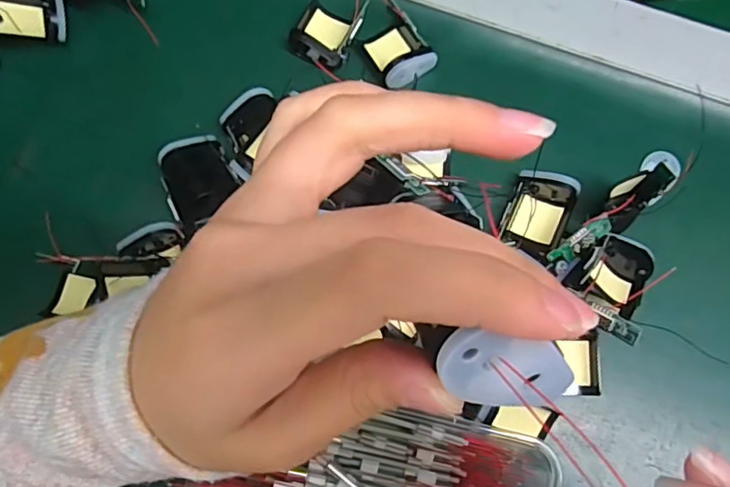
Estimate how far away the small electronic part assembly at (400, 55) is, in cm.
35.7
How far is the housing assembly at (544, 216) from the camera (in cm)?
33.4
